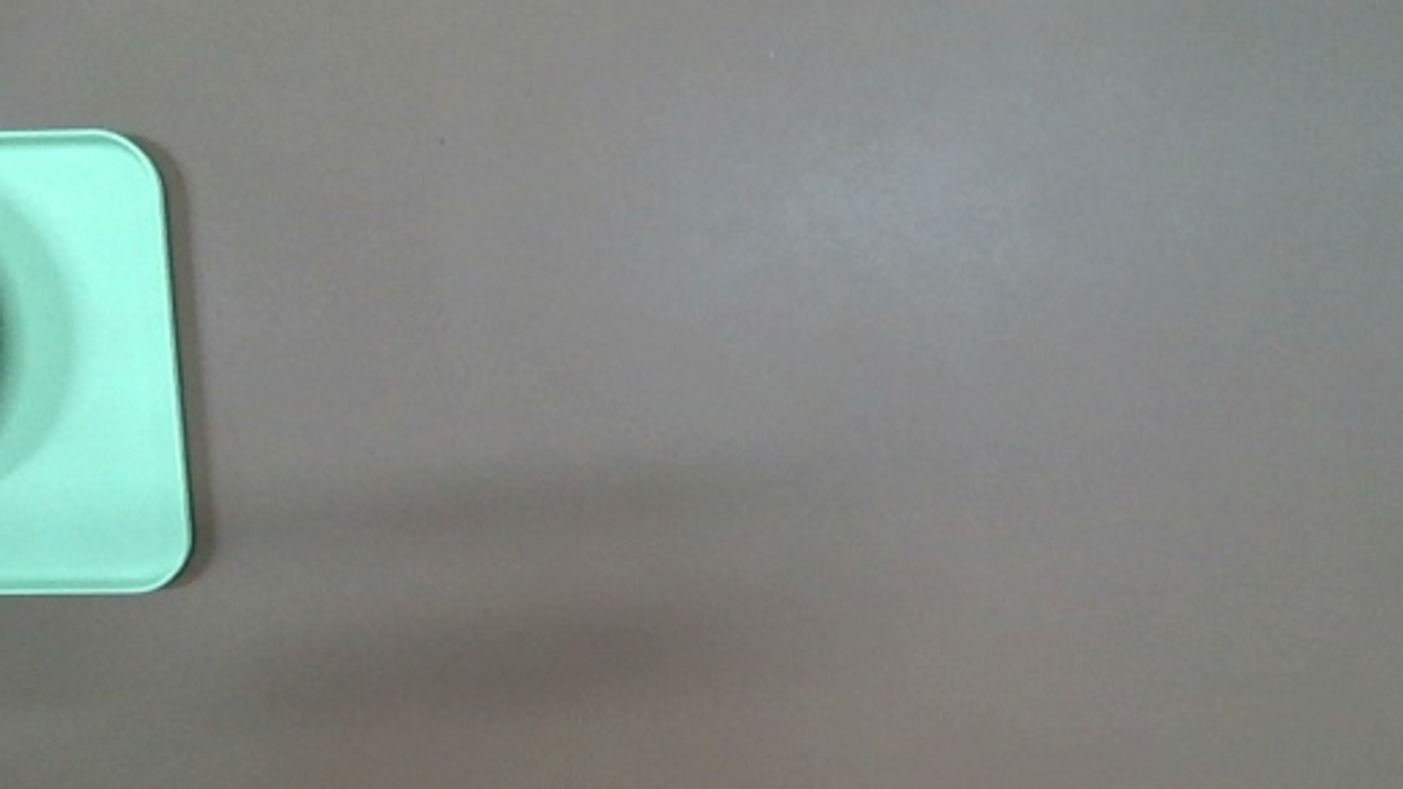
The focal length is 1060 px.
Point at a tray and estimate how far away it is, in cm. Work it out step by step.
Location: (61, 494)
Edges: (2, 132), (7, 593)
Span in the image = √((7 - 2)² + (593 - 132)²) = 461 px
Real span ≈ 26.8 cm
Distance = focal length × real span / span in the image = 1060 × 26.8 / 461 = 61.6 cm
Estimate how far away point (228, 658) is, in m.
0.638
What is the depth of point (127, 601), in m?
0.633
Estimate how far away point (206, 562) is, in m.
0.630
